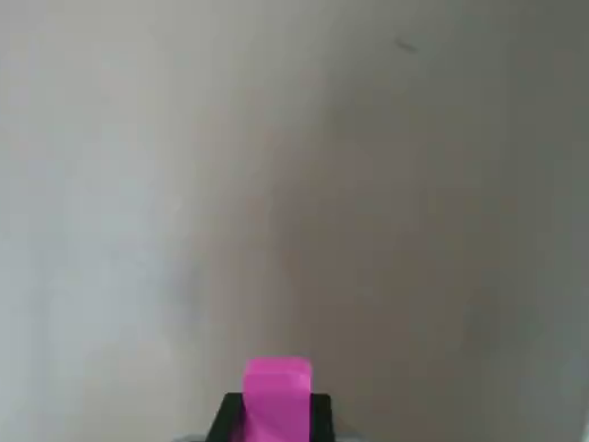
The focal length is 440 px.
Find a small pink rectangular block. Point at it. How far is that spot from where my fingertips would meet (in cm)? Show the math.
Where the fingertips would meet: at (278, 417), depth ≈ 15.6 cm
Small pink rectangular block: at (275, 382), depth ≈ 14.1 cm
Ahead = object depth - fingertip depth = 14.1 - 15.6 = -1.5 cm
Right of the fingertips ≈ 0.0 cm
Down from the fingertips ≈ -1.6 cm
Straight-line distance = sqrt(ahead^2 + right^2 + down^2) = sqrt((-1.5)^2 + 0.0^2 + (-1.6)^2) = 2.2 cm
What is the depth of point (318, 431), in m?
0.121
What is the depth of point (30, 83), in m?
0.190
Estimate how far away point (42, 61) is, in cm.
18.8
